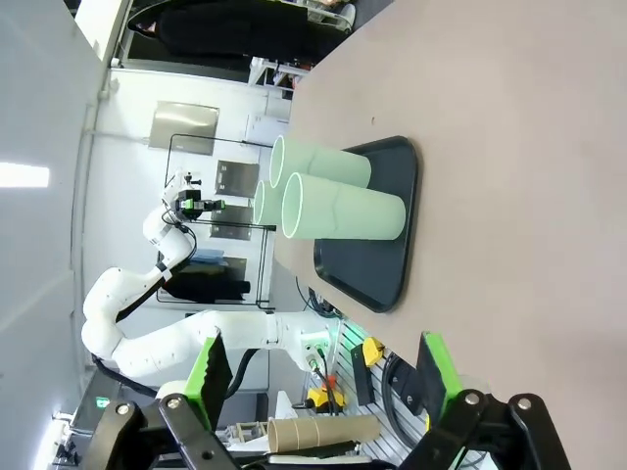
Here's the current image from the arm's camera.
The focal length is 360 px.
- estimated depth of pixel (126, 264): 3.8m
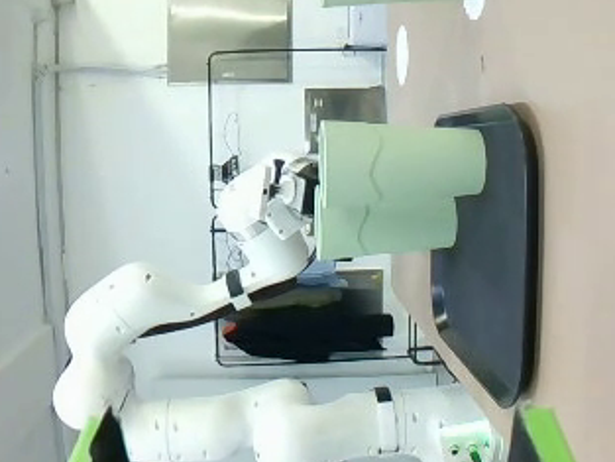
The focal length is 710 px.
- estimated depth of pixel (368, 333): 4.4m
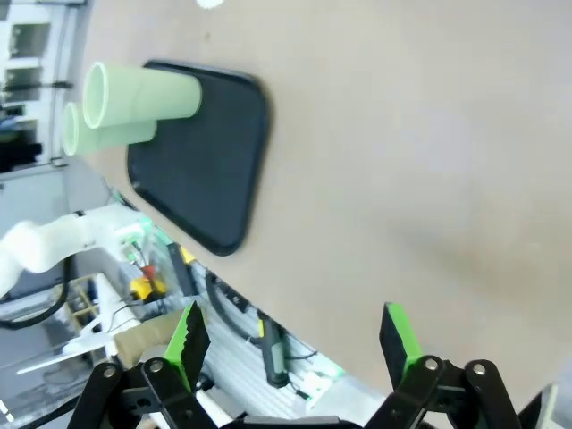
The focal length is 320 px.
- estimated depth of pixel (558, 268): 0.2m
